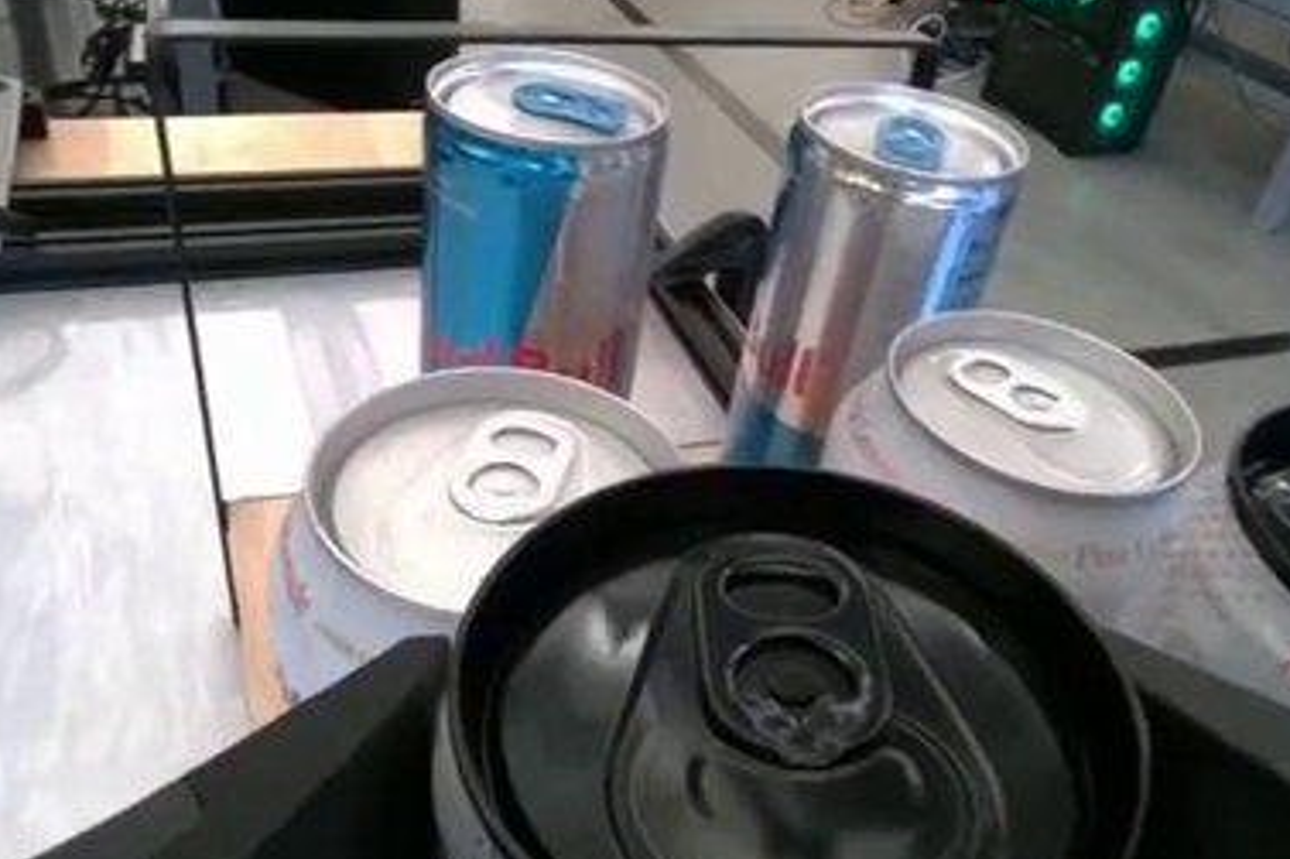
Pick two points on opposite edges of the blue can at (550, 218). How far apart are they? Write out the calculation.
Real size ≈ 4.9 cm
Edge pixels: (426, 204), (654, 230)
Size in pixels = √((654 - 426)² + (230 - 204)²) = 229 px
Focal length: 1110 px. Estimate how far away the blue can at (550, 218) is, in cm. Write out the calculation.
Distance from the camera = focal length × real size / size in pixels = 1110 × 4.9 / 229 = 23.8 cm
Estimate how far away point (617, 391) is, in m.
0.27
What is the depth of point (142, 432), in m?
0.41
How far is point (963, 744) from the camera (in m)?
0.09
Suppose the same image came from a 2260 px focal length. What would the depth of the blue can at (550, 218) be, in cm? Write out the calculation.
Distance from the camera = focal length × real size / size in pixels = 2260 × 4.9 / 229 = 48.4 cm
